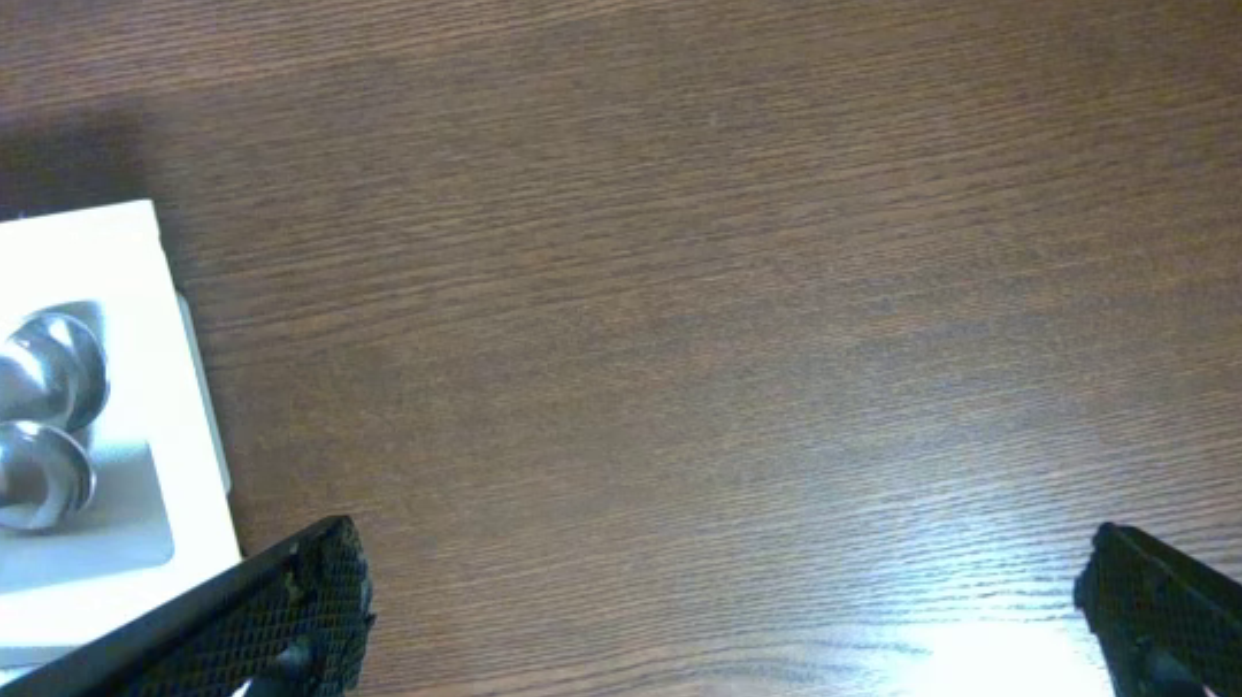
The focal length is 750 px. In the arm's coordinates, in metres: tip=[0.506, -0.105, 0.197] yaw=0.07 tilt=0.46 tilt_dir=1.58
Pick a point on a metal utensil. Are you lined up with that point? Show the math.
Metal utensil: at (44, 468)
Going straight down, the gripper lands at: (711, 388)
Offset right in the picture ≈ -0.224 m
Offset up in the picture ≈ -0.024 m
Picture right, in the arm's axes = (cos(yaw), sin(yaw)) = (cos(0.07), sin(0.07)) = (0.998, 0.070)
Picture up, in the arm's axes = (-sin(yaw), cos(yaw)) = (-0.070, 0.998)
Move = offset right · picture right + offset up · picture up = -0.224 · (0.998, 0.070) + (-0.024) · (-0.070, 0.998) = (-0.222, -0.040) m
New position = tip + move = (0.506, -0.105) + (-0.222, -0.040) = (0.284, -0.145) m
Distance to move = √((-0.222)² + (-0.040)²) = 0.226 m
Lined up (within 0.02 m)? 0.226 ≥ 0.02, so no
